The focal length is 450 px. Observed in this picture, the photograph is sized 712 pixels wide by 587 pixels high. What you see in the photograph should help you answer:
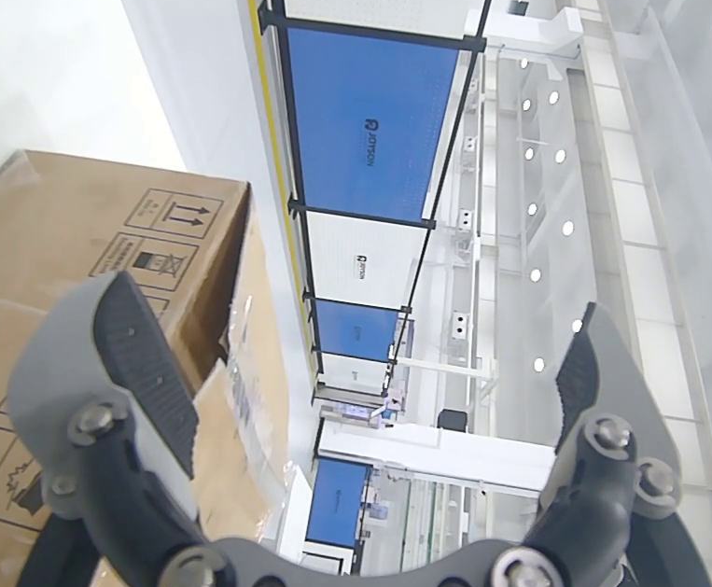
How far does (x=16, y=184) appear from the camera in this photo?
0.889 feet

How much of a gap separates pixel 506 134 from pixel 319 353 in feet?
16.05

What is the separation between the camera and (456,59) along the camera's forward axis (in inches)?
90.24

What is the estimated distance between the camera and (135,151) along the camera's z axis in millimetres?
418

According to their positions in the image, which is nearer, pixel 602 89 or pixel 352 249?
pixel 352 249

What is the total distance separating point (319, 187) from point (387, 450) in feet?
14.23

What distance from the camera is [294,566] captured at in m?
0.06

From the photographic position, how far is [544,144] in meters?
6.92

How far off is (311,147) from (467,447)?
4.86m

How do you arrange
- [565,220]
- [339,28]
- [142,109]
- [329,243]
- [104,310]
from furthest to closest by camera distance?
[565,220] > [329,243] > [339,28] > [142,109] > [104,310]

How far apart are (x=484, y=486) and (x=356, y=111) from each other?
5.25m

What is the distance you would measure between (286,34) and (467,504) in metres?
6.33

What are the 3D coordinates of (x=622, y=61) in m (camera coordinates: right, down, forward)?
(3.674, -3.212, 5.898)

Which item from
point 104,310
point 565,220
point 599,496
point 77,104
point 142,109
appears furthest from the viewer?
point 565,220

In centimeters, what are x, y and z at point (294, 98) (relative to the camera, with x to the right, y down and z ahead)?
(-37.0, -117.7, 265.3)

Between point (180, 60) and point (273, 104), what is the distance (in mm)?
1060

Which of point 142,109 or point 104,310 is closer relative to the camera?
point 104,310

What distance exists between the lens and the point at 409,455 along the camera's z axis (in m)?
6.24

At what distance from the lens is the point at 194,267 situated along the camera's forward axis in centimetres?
23.9

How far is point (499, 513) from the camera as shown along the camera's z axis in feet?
20.33

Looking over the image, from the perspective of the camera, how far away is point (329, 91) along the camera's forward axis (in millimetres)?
2572

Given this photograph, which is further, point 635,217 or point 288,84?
point 635,217

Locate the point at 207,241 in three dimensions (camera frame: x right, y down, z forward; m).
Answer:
(-0.083, -0.030, 0.250)
